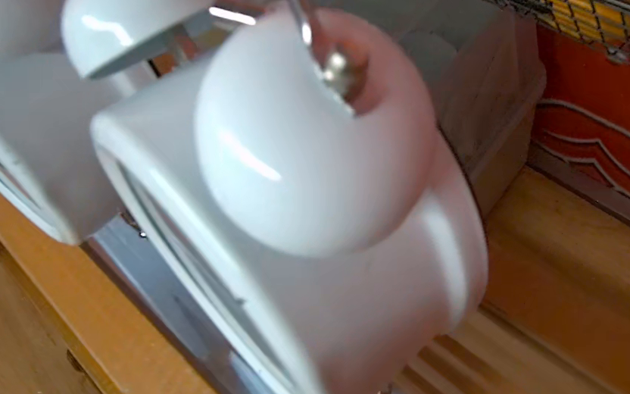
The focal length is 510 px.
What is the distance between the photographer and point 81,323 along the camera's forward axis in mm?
192

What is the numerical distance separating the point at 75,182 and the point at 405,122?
0.124m

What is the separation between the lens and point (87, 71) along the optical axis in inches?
4.42

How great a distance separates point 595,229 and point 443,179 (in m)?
0.432

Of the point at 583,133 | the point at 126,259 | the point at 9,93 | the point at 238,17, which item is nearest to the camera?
the point at 238,17

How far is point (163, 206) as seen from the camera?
91mm

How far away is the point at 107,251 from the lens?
22.1 cm

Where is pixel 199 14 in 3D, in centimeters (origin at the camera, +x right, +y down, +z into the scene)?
(-2.0, -3.1, 10.1)

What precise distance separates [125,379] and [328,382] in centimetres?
10.4

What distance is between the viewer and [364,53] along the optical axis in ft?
0.229

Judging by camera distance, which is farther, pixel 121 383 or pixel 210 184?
pixel 121 383

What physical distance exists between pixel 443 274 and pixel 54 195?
12.1 cm

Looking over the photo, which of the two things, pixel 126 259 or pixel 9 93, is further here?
pixel 126 259

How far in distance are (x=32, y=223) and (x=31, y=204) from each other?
0.050m

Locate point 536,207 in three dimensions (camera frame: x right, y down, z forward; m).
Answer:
(0.224, 0.010, 0.478)

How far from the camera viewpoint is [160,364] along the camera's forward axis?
0.170 m

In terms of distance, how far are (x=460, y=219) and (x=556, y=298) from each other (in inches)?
2.60

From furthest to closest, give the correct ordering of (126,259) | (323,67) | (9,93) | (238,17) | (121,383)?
(126,259), (121,383), (9,93), (238,17), (323,67)

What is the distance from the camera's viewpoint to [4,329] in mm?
624

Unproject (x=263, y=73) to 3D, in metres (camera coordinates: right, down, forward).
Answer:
(-0.006, -0.016, 0.075)

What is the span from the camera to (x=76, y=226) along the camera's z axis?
7.00 inches

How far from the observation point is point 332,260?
8.7 cm

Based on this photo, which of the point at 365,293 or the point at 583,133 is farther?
the point at 583,133
